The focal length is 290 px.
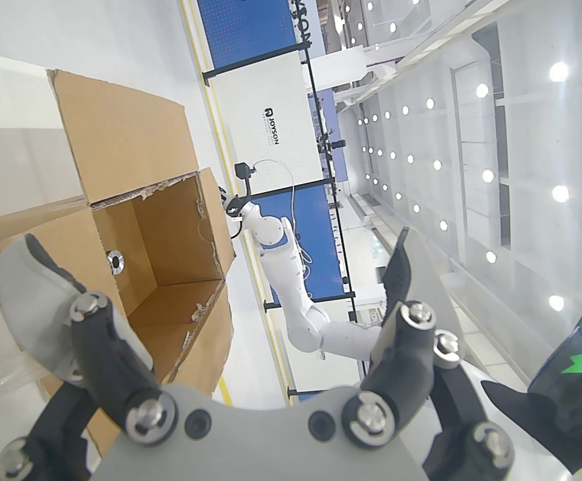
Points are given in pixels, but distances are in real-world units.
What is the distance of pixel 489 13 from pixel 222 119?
14.813ft

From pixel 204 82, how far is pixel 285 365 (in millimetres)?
3632

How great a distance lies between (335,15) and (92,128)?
27.954 ft

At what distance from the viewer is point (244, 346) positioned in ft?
9.83

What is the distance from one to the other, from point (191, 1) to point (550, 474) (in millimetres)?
3802

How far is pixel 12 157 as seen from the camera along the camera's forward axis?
318 millimetres

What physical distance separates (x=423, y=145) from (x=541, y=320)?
3937 mm

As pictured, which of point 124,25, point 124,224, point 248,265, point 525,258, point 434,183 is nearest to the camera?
point 124,224

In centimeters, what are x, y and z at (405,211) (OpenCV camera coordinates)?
(298.3, -75.6, 780.5)

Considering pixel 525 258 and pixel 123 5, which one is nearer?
pixel 123 5

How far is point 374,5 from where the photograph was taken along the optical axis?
644.4 centimetres

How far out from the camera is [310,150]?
3064 millimetres

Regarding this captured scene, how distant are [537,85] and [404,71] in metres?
2.94

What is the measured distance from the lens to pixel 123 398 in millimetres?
68

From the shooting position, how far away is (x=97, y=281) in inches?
10.17

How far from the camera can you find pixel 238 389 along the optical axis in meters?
2.69

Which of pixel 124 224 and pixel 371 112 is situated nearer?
pixel 124 224

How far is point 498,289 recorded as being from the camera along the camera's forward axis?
5510 millimetres

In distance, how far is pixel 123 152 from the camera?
29.3 cm

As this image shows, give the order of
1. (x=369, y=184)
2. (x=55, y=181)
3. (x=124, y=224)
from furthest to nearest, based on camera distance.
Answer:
1. (x=369, y=184)
2. (x=124, y=224)
3. (x=55, y=181)

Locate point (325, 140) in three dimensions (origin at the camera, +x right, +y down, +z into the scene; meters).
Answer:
(0.374, -1.090, 3.139)

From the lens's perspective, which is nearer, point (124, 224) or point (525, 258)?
point (124, 224)

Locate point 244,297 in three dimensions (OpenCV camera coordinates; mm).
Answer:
(-519, 632, 3261)
